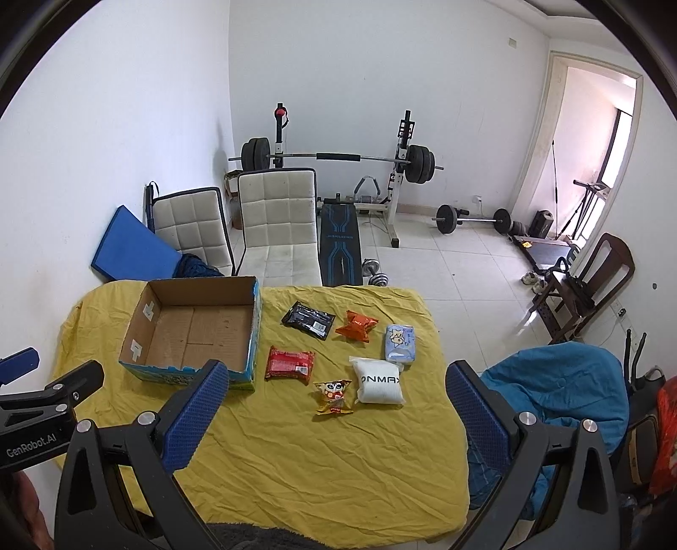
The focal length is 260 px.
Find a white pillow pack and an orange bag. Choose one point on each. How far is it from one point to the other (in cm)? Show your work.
White pillow pack: pixel (379, 377), depth ≈ 52.8 cm
Orange bag: pixel (358, 325), depth ≈ 63.4 cm
Gap in the image plane ≈ 10.4 cm
Depth gap = 63.4 − 52.8 = 10.6 cm
Straight-line distance = √(gap in the image plane² + depth gap²) = √(10.4² + 10.6²) = 14.8 cm
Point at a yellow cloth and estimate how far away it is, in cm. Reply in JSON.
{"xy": [379, 474], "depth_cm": 42.0}
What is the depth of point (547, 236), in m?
2.476
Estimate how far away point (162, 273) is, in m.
1.006
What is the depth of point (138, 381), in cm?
49.8
